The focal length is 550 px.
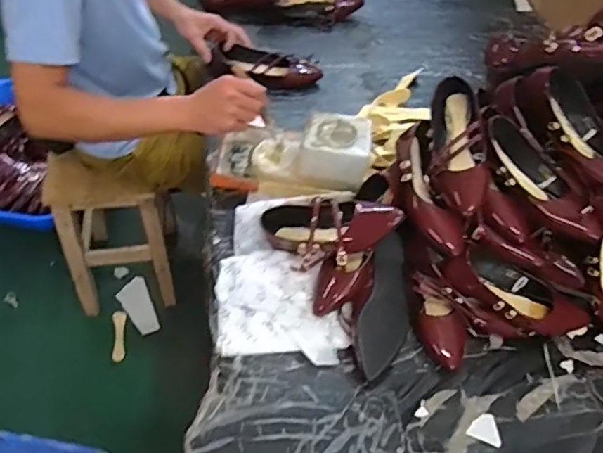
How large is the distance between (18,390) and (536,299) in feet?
4.626

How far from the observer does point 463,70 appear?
124.8 cm

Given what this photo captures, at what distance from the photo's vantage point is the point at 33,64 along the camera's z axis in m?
0.815

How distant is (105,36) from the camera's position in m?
0.933

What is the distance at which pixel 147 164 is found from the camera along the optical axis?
1.179 meters

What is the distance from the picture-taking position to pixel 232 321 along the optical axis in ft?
2.690

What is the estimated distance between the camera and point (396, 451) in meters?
0.724

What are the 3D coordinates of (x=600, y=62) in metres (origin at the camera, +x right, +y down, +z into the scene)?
(0.436, -0.238, 0.804)

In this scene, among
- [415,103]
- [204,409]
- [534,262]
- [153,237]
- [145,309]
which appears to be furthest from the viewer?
[145,309]

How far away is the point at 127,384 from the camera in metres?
1.522

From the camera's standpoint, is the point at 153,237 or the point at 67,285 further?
the point at 67,285

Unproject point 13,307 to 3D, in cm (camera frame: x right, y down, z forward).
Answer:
(-83.2, 23.3, 159.4)

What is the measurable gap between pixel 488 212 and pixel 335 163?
258mm

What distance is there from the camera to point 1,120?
1862 millimetres

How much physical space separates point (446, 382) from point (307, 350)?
0.208m

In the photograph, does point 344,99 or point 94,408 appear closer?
point 344,99

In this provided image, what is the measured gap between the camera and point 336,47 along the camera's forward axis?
1.295 meters

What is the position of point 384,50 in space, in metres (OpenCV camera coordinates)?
(0.197, -0.416, 1.302)

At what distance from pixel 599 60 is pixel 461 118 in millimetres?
208

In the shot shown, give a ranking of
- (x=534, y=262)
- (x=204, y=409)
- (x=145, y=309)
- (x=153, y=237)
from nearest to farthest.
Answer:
(x=204, y=409)
(x=534, y=262)
(x=153, y=237)
(x=145, y=309)

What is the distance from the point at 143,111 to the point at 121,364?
0.901m

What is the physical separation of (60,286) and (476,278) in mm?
1233

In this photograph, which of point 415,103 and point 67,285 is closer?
point 415,103
